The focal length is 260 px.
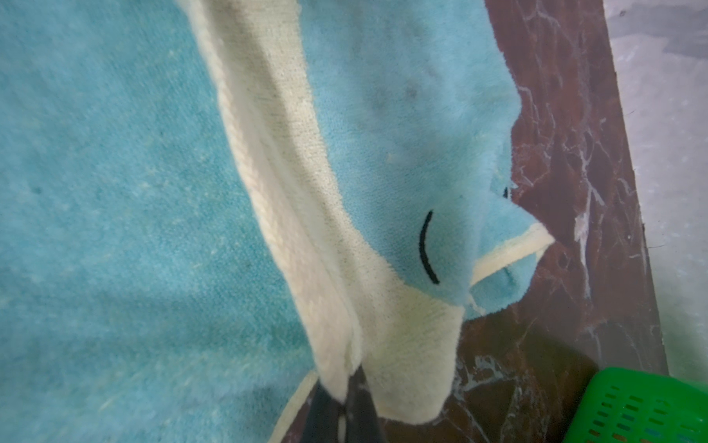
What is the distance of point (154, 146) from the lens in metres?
0.081

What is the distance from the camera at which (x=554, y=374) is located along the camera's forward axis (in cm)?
20.4

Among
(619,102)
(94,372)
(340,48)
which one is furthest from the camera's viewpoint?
(619,102)

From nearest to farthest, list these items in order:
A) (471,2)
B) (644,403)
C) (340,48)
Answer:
(340,48)
(471,2)
(644,403)

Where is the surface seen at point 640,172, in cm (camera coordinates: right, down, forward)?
(28.9, -4.7, 28.8)

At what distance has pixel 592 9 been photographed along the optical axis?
9.08 inches

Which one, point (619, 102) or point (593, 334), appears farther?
point (619, 102)

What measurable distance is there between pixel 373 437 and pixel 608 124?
30.6 cm

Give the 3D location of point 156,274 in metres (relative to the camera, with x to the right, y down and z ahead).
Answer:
(-0.063, 0.016, 0.080)

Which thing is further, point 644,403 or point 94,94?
point 644,403

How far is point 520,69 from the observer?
0.611ft

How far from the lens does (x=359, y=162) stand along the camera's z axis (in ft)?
0.402

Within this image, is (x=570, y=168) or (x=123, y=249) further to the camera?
(x=570, y=168)

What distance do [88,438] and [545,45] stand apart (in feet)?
0.997

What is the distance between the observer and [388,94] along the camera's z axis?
0.129 m

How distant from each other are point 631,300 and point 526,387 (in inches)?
6.34

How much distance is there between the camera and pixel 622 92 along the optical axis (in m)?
0.276

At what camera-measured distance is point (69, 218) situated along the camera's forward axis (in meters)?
0.071

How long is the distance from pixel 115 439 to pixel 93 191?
68 mm

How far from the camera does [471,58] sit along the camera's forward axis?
151 millimetres

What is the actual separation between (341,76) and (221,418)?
0.134 meters

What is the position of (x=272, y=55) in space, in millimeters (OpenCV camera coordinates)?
(-33, -61, 102)

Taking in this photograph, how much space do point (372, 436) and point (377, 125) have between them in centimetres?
11.0
